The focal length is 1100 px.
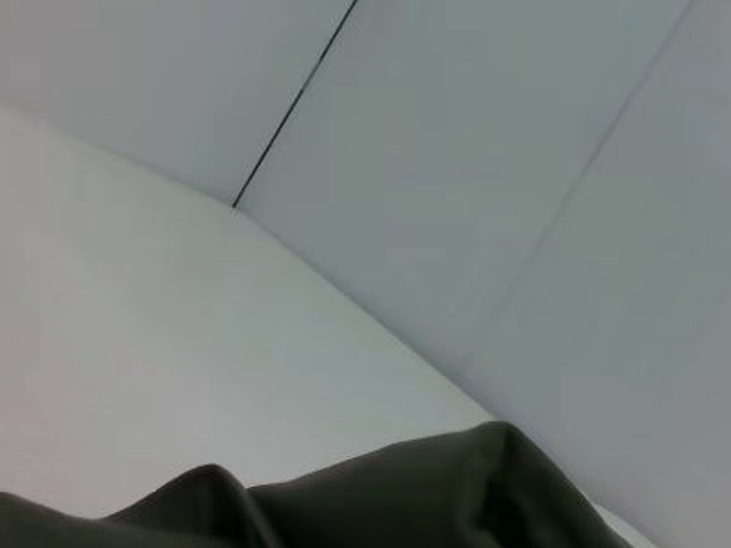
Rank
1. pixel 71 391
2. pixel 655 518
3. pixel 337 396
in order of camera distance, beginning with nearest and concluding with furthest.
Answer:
1. pixel 71 391
2. pixel 337 396
3. pixel 655 518

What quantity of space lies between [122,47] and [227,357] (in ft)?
1.800

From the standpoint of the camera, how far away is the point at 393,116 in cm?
123.5

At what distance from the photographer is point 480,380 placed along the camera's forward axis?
108.2 cm

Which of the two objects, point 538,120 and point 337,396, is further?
point 538,120

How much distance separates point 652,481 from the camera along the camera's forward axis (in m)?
0.950

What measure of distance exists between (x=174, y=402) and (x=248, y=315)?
0.284m

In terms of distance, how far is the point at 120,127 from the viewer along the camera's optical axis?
46.17 inches

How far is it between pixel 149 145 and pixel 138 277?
19.26 inches

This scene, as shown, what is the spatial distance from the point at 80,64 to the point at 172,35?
4.21 inches

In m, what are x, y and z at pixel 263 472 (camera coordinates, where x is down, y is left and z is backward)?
(0.095, 0.049, -0.532)

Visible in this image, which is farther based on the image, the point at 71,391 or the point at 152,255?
the point at 152,255

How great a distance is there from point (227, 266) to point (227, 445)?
431 millimetres

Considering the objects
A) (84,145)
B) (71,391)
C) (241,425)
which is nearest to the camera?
(71,391)

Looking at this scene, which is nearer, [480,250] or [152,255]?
[152,255]

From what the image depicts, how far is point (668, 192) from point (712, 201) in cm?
4.3

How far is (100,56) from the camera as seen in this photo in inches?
44.05

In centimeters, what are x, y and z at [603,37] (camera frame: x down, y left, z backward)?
(-23.9, -23.9, -110.4)

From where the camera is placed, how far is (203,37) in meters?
1.189

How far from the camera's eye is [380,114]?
4.088 feet

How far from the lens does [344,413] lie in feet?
2.396

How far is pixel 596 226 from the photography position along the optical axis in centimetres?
105.1

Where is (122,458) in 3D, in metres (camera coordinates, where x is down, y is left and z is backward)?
(0.075, 0.099, -0.455)
